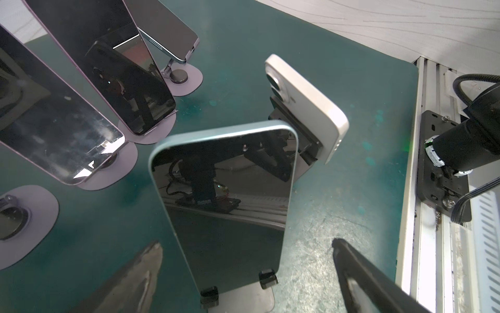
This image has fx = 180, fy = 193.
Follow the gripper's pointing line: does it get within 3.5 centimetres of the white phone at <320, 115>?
no
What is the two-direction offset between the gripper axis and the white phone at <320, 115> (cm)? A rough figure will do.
right by 5 / up by 6
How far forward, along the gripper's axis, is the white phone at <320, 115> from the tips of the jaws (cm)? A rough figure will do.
4
